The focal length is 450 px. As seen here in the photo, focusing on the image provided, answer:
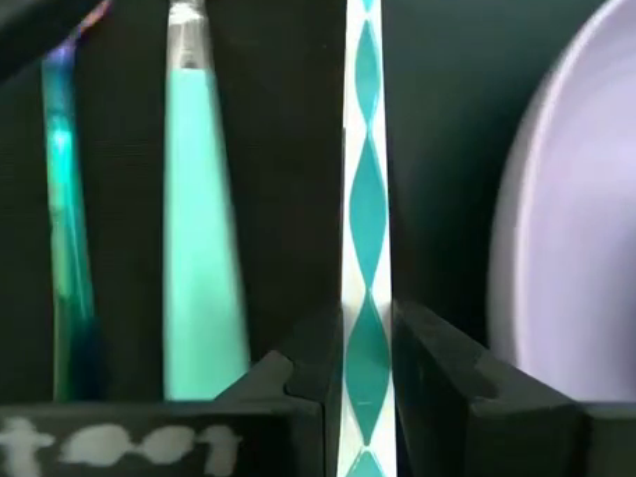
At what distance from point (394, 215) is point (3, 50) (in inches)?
4.45

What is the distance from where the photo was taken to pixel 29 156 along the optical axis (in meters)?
0.114

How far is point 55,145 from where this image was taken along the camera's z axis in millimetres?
115

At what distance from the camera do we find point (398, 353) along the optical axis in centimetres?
9.3

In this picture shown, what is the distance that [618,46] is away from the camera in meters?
0.156

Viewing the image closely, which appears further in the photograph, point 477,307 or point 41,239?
point 477,307

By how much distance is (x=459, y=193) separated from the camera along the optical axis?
0.154 m

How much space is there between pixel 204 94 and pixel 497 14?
12.1cm

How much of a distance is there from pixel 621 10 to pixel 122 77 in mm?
156

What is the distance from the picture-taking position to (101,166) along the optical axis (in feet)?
0.386

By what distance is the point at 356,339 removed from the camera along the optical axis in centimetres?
10.1

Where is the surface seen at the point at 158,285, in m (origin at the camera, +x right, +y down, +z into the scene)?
(-0.041, 0.012, 0.118)

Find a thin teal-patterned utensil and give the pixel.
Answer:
[366, 191]

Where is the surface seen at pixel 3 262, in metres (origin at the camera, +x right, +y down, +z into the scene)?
(-0.075, 0.006, 0.109)

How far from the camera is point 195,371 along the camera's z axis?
0.114 m

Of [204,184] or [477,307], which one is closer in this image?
[204,184]

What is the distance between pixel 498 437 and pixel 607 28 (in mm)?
150

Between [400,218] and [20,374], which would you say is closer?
[20,374]
